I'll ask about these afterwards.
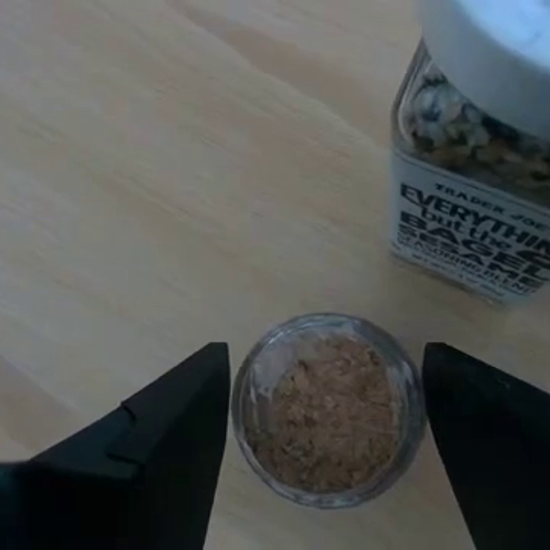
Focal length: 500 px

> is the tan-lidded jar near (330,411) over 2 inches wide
no
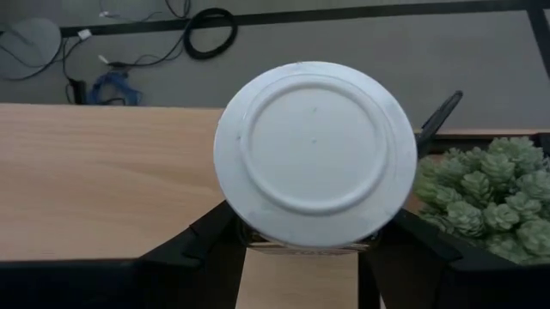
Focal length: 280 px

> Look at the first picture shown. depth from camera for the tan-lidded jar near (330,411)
Measured from the camera, the tan-lidded jar near (330,411) is 3.7 inches away.
